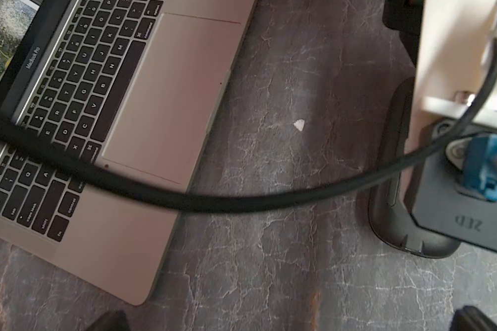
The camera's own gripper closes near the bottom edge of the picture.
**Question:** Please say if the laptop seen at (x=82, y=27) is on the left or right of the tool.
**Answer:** Left

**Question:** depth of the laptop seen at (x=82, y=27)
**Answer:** Around 0.338 m

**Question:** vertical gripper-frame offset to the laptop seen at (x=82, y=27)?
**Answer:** 0.026 m up

